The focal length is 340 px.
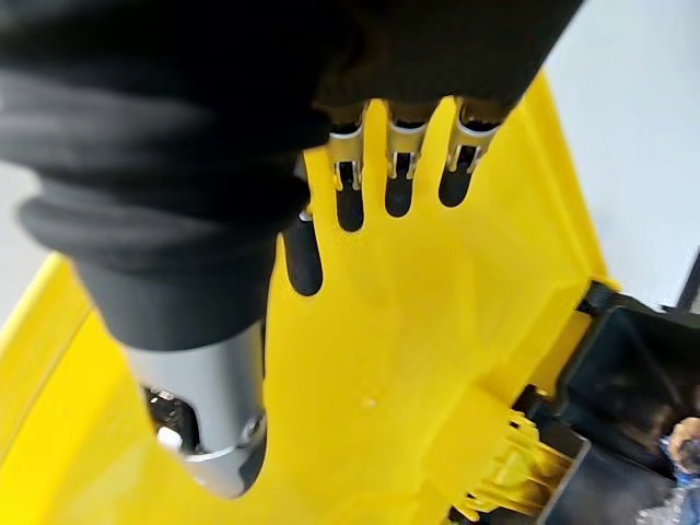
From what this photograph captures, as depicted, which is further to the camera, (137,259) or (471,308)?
(471,308)

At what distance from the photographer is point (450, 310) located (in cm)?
23.5

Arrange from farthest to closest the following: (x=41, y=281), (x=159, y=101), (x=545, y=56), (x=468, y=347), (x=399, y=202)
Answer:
(x=468, y=347) → (x=399, y=202) → (x=41, y=281) → (x=545, y=56) → (x=159, y=101)

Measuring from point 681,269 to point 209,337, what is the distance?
0.606 m

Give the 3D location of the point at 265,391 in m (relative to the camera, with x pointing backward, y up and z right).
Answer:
(-0.187, -0.061, -0.038)

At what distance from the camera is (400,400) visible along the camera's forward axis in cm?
23.2

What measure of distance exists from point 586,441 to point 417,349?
118 mm

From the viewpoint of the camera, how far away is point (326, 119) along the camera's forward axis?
0.066 meters

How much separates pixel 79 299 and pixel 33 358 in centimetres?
2.9

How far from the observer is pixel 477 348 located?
25.4 centimetres

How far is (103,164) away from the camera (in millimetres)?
46

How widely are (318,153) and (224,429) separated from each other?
13.1cm

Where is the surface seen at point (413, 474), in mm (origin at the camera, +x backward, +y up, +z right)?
(-253, -143, 57)

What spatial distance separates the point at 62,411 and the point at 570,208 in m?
0.325

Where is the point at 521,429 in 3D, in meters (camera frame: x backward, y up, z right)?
(-0.246, -0.107, 0.132)

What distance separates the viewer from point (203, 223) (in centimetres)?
5.2

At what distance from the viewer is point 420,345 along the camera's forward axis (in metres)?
0.230

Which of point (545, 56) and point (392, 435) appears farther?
point (392, 435)

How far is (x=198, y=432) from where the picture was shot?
0.256 feet

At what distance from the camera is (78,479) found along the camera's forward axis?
15.0 cm

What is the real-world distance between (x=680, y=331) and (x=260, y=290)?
29.7 centimetres

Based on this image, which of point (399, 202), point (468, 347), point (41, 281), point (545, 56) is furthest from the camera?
point (468, 347)

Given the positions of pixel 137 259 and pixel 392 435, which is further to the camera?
pixel 392 435
